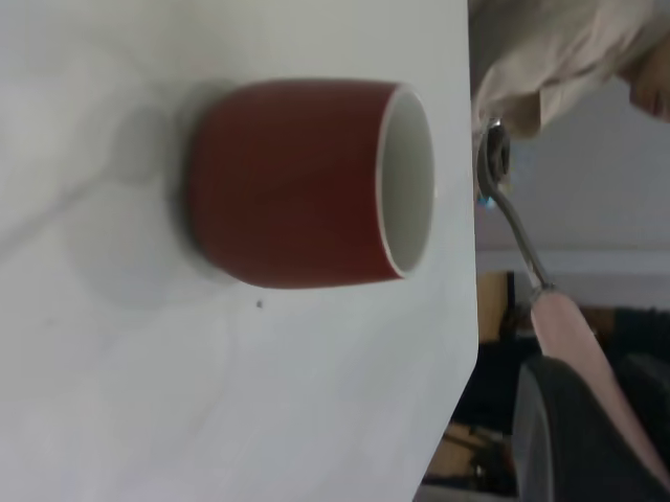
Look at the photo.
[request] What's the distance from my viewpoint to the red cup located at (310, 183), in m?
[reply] 0.240 m
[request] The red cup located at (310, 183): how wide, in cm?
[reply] 11.3 cm
